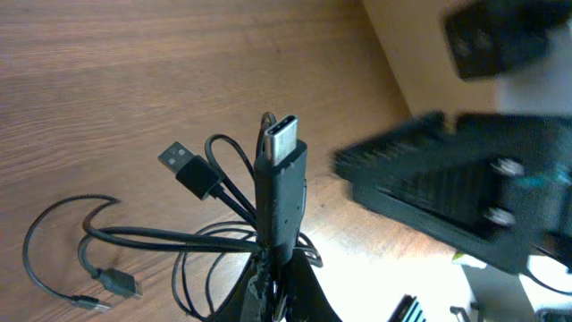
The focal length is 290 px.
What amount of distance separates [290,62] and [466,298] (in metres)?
2.76

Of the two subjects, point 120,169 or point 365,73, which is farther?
point 365,73

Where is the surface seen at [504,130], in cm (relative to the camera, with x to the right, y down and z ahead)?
(8.8, -1.3, 11.6)

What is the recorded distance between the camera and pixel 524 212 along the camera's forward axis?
11.9 cm

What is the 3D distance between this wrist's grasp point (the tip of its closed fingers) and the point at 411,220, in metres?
0.07

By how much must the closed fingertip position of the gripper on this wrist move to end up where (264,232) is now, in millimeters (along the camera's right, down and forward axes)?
(-5, -13, -11)

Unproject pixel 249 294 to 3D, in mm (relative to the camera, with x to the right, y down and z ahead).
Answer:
(-8, 30, 65)

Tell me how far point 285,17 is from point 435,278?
705 millimetres

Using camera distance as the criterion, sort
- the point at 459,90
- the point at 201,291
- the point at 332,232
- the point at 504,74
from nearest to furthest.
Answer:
1. the point at 504,74
2. the point at 201,291
3. the point at 332,232
4. the point at 459,90

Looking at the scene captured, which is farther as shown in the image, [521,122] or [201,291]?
[201,291]

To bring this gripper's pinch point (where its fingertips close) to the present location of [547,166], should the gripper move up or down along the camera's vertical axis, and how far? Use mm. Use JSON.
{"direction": "up", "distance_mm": 32}

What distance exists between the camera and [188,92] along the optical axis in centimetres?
42.6

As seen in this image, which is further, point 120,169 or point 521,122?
point 120,169

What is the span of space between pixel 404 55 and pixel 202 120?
2.051 ft

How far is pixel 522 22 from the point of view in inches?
5.39

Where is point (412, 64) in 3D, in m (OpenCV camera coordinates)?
(0.344, -0.264, 0.790)

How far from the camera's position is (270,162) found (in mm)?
82

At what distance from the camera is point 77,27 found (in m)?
0.36

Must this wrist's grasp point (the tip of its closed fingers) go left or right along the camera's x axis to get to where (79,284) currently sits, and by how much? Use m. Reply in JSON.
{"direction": "left", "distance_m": 0.214}

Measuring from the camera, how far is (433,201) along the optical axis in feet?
0.43

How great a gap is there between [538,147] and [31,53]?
0.45 m

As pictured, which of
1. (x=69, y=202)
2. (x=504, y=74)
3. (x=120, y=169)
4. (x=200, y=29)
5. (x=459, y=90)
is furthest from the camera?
(x=459, y=90)

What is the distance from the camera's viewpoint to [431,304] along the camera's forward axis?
67.0 cm

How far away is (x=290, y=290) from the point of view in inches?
2.69

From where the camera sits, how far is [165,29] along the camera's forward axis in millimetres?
431

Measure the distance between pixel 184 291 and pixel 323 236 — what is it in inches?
9.90

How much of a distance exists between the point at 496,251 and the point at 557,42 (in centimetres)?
10.3
